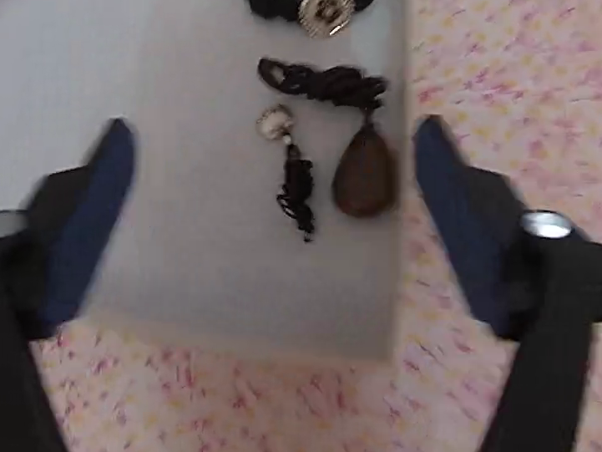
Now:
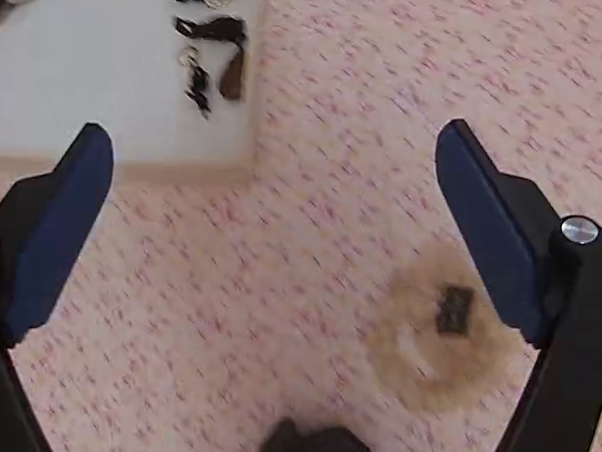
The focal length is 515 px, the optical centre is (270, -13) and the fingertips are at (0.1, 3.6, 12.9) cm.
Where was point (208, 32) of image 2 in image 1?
[312, 85]
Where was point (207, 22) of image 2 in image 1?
[311, 67]
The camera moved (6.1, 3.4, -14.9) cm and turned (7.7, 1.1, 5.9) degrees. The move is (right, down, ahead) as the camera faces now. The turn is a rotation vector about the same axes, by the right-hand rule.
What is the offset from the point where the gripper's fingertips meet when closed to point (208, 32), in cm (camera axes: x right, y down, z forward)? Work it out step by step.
Match in image 1: (312, 85)
Lens distortion: small
With the camera's turn undone = (312, 85) rotated by (-7.7, -1.1, -5.9) degrees = (317, 154)
Parallax in y = 154 - 32 = 122 px
Pixels from centre = 154 - (-13) = 167 px
Depth = (focal length × move down - pixels from centre × move ahead) / parallax = (515 × 3.4 - 167 × (-14.9)) / 122 = (1751 - (-2488.3)) / 122 = 4239.3 / 122 = 34.7 cm
Right of the camera = (x - centre x) × depth / focal length = (208 - 270) × 34.7 / 515 = -4.2 cm
Down from the camera = (y - centre y) × depth / focal length = (32 - (-13)) × 34.7 / 515 = 3.0 cm
From the fingertips = (right, down, depth) - fingertips = (-4.2, 3.0, 34.7) - (0.1, 3.6, 12.9) = (-4.3, -0.6, 21.8) cm
Between the fingers? no
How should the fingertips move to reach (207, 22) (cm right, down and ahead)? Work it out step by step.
Match in image 1: (311, 67)
Lens distortion: small
With the camera's turn undone = (311, 67) rotated by (-7.7, -1.1, -5.9) degrees = (314, 135)
Parallax in y = 135 - 22 = 113 px
Pixels from centre = 135 - (-13) = 148 px
Depth = (focal length × move down - pixels from centre × move ahead) / parallax = (515 × 3.4 - 148 × (-14.9)) / 113 = (1751 - (-2205.2)) / 113 = 3956.2 / 113 = 35.0 cm
Right of the camera = (x - centre x) × depth / focal length = (207 - 270) × 35.0 / 515 = -4.3 cm
Down from the camera = (y - centre y) × depth / focal length = (22 - (-13)) × 35.0 / 515 = 2.4 cm
From the fingertips = (right, down, depth) - fingertips = (-4.3, 2.4, 35.0) - (0.1, 3.6, 12.9) = (-4.4, -1.2, 22.1) cm
Between the fingers? no
